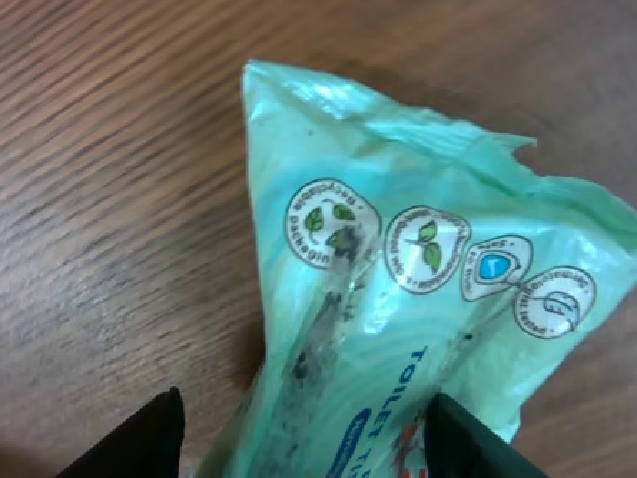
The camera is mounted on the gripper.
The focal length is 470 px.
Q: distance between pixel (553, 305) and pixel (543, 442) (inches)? 2.0 inches
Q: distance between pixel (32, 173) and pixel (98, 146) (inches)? 0.7 inches
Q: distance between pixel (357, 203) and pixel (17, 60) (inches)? 3.4 inches
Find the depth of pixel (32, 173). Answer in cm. 10.8 centimeters
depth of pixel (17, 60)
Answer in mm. 104 millimeters
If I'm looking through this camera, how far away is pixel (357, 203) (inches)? 3.2 inches
